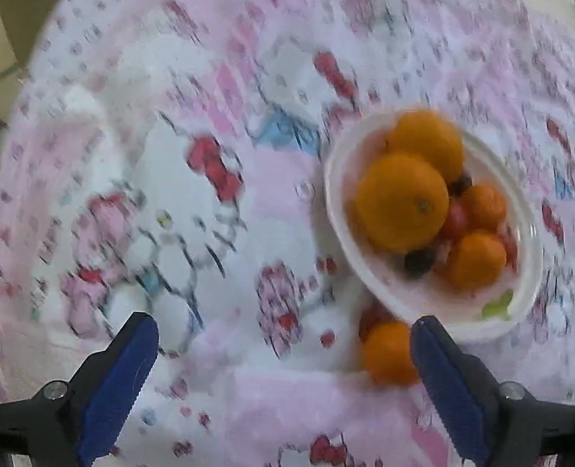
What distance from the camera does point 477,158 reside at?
0.28m

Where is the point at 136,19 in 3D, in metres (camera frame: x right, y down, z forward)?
(-0.133, -0.188, 0.245)

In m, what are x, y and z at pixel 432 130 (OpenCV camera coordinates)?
(0.104, -0.073, 0.227)

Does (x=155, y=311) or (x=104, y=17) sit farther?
(x=104, y=17)

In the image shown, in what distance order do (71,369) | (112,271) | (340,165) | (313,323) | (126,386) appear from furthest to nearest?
(340,165) → (313,323) → (112,271) → (71,369) → (126,386)

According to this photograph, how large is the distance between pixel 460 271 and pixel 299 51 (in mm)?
229

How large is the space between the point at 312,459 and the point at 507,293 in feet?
0.61

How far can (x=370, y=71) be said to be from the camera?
298 mm

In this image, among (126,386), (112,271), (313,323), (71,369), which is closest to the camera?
(126,386)

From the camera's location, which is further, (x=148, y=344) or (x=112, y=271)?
(x=112, y=271)

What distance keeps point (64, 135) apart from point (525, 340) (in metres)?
0.39

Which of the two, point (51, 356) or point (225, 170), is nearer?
point (51, 356)

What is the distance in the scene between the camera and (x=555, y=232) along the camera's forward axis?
0.27 metres

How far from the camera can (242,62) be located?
260 millimetres

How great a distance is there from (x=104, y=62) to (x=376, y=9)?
11.87 inches

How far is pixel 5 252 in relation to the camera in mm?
195

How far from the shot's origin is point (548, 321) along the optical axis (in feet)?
0.76

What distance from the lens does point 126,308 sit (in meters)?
0.17

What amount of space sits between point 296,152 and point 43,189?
18.3 centimetres

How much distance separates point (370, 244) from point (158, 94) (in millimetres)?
172

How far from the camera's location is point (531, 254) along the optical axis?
9.44 inches

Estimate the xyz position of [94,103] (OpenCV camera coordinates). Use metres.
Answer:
(-0.145, -0.097, 0.220)

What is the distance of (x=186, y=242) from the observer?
18.1 cm
